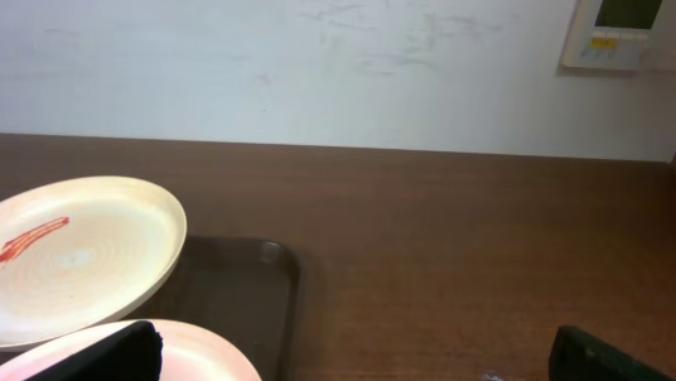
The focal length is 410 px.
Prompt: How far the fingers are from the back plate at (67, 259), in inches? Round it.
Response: 14 in

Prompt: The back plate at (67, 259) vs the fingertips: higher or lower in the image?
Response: higher

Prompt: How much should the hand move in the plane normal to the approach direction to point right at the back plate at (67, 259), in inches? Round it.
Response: left by 10 in and down by 5 in

